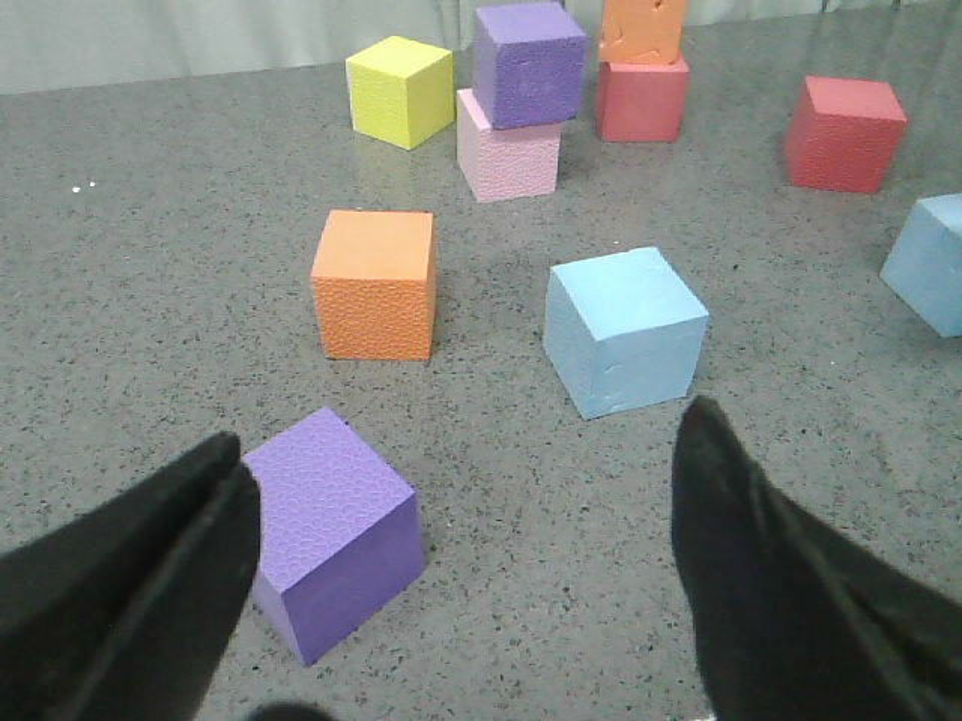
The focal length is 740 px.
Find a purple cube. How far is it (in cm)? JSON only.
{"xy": [328, 533], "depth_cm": 26.7}
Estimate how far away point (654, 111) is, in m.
0.58
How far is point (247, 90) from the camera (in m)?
0.67
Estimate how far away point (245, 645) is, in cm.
29.6
